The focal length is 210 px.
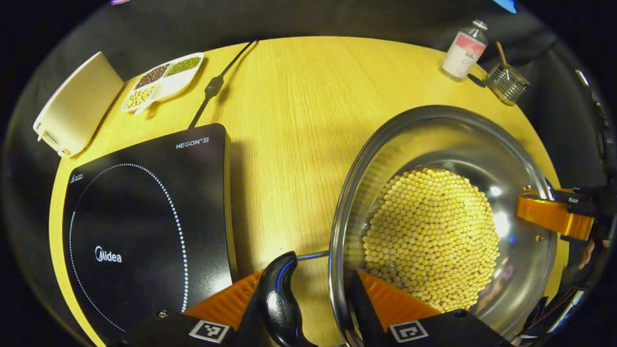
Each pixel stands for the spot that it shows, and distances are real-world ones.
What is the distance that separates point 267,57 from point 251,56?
0.029 meters

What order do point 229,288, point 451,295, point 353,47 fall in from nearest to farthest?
1. point 229,288
2. point 451,295
3. point 353,47

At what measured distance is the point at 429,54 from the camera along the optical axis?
1.076 ft

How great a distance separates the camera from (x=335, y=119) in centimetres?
21.4

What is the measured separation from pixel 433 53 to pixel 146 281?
0.630m

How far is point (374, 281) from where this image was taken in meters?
0.108

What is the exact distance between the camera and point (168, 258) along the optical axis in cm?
11.8

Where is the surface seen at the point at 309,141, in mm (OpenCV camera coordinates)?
(1, -36, 201)

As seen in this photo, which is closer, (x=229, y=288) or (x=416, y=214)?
(x=229, y=288)

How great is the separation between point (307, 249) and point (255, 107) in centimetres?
17.8

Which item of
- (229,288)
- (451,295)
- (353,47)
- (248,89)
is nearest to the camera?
(229,288)

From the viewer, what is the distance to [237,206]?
0.571 feet

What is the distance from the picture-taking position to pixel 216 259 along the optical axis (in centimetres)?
12.1

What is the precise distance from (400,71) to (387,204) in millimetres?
255

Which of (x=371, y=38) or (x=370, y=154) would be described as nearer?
(x=370, y=154)

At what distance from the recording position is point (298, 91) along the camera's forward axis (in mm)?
232

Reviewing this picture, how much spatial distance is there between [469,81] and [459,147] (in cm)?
31.1

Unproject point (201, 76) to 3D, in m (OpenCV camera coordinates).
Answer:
(-0.161, -0.172, 0.255)

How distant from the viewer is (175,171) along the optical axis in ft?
0.479

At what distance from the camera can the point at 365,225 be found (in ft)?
0.526

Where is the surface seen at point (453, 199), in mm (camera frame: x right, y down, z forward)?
(143, 25, 167)

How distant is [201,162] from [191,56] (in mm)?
293

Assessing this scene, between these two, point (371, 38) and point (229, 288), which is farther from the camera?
point (371, 38)
